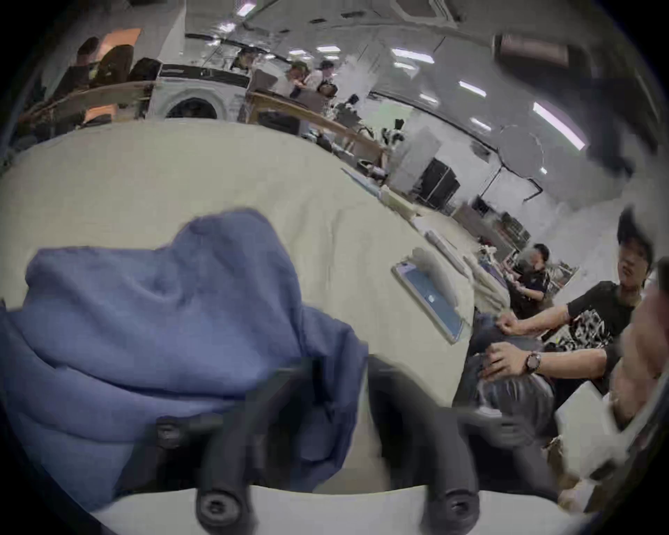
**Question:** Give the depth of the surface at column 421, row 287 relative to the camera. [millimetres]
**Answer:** 298mm from the camera.

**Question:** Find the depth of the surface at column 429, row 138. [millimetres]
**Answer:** It's 3669mm away.

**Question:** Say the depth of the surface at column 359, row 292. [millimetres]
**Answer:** 224mm.

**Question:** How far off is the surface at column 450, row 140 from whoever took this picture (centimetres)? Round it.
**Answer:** It's about 497cm away.

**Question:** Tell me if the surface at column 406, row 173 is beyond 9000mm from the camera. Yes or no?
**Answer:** No.

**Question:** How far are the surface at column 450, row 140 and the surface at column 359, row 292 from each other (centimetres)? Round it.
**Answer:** Just about 743cm.

